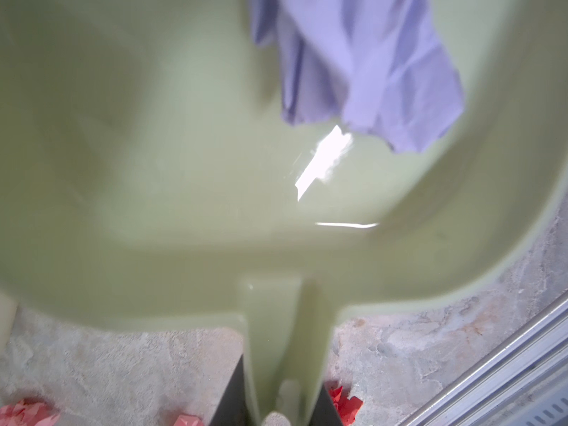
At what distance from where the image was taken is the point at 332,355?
9.99 inches

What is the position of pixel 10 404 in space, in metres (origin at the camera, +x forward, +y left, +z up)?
(0.247, 0.322, -0.210)

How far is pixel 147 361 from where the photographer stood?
0.25 m

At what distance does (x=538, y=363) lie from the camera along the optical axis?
262mm

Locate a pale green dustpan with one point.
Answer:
(162, 165)

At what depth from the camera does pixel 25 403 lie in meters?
0.25

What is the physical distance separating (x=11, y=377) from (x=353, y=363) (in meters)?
0.40

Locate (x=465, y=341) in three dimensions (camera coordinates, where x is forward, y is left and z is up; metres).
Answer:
(0.255, -0.191, -0.127)

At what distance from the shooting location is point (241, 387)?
0.06 metres

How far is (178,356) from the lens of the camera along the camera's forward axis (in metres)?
0.25

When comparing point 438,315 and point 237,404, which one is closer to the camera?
point 237,404

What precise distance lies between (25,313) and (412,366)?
16.47 inches

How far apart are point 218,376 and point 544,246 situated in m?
0.34

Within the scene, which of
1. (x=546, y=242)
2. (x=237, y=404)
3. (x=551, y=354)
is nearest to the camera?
(x=237, y=404)

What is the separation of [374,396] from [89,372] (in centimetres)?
32.9

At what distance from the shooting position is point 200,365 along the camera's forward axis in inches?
9.91

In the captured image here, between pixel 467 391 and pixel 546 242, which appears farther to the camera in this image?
pixel 467 391

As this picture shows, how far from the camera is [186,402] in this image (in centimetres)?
26.6

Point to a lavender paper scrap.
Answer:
(366,73)
